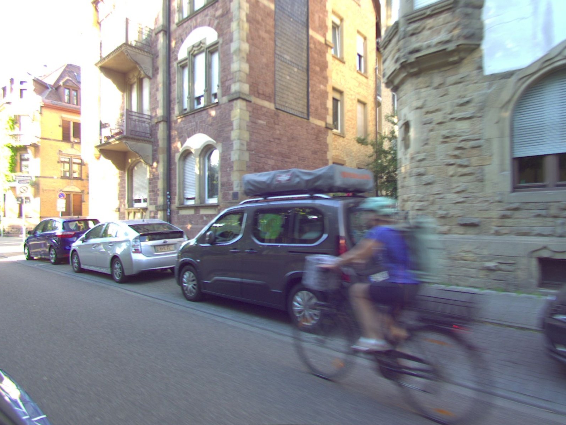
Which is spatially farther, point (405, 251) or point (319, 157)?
point (319, 157)

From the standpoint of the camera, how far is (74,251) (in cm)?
1011

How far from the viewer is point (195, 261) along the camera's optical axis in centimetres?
621

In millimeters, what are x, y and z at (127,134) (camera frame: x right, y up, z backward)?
(-6068, 2959, -13878)

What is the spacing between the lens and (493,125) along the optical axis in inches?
256

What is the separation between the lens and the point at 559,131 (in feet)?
19.8

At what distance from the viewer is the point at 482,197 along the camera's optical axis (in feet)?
21.8

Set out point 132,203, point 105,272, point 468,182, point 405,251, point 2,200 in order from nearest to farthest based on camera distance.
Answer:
point 405,251
point 468,182
point 105,272
point 132,203
point 2,200

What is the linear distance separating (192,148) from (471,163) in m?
9.46

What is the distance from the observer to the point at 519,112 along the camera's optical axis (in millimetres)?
6470

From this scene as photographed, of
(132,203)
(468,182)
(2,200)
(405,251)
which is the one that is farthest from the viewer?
(2,200)

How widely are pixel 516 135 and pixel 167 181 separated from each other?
11560mm

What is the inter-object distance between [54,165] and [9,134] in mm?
4221

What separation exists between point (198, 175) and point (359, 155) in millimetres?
8932

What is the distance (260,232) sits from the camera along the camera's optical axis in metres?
5.28

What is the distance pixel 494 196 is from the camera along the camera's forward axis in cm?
653

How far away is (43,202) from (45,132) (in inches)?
238

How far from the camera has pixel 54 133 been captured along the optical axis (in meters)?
32.5

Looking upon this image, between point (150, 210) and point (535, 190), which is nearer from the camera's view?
point (535, 190)

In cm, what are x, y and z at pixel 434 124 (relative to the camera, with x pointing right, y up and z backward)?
(317, 178, -729)

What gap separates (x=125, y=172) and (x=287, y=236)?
1300cm

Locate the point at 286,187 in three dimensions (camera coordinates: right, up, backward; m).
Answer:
(0.05, 0.36, -5.25)

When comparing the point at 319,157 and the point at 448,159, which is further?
the point at 319,157
